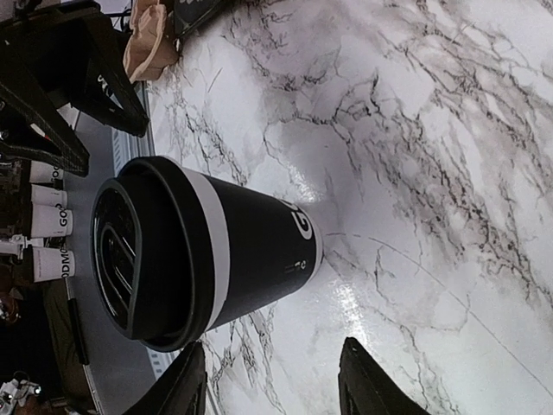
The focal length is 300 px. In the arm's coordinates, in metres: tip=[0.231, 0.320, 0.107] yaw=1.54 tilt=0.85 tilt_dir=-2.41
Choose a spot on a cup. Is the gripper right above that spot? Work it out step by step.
Cup: at (194, 250)
Spot straight below the gripper: (370, 304)
Error right in the picture ≈ -0.020 m
Error up in the picture ≈ 0.037 m
Picture right, in the arm's axes = (cos(yaw), sin(yaw)) = (cos(1.54), sin(1.54)) = (0.031, 1.000)
Picture up, in the arm's axes = (-sin(yaw), cos(yaw)) = (-1.000, 0.031)
Move = error right × picture right + error up × picture up = -0.020 × (0.031, 1.000) + 0.037 × (-1.000, 0.031) = (-0.038, -0.019) m
New position = tip + move = (0.231, 0.320) + (-0.038, -0.019) = (0.193, 0.301) m
Distance to move = √((-0.038)² + (-0.019)²) = 0.042 m
Lined up (within 0.02 m)? 0.042 ≥ 0.02, so no
